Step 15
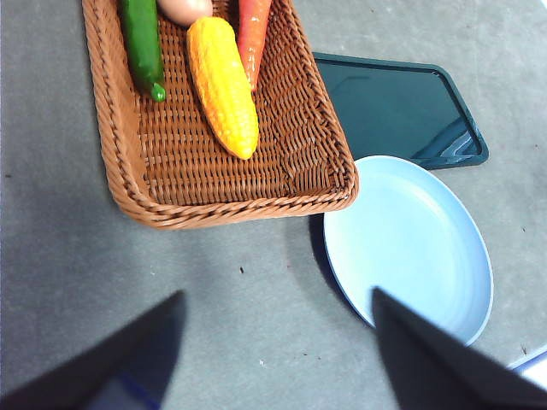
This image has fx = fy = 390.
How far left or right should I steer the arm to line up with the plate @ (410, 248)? About 13.6 centimeters right.
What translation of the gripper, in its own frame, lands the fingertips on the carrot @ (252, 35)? Approximately 2.7 centimeters left, 9.3 centimeters up and 30.3 centimeters forward.
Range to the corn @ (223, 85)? 32.4 centimeters from the camera.
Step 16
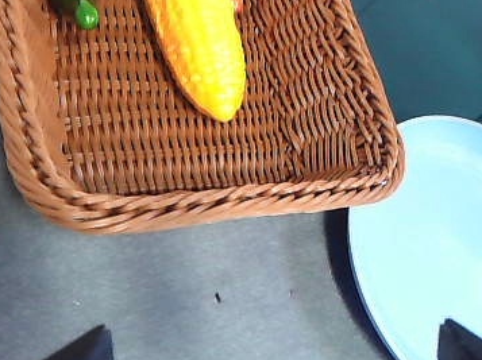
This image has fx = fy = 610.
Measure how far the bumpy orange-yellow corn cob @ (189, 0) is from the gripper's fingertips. roughly 24.3 centimeters
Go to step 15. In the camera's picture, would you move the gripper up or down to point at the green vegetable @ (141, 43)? Up.
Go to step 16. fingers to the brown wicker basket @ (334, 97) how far roughly 24.5 centimeters
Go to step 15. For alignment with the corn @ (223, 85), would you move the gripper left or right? The corn @ (223, 85)? left.
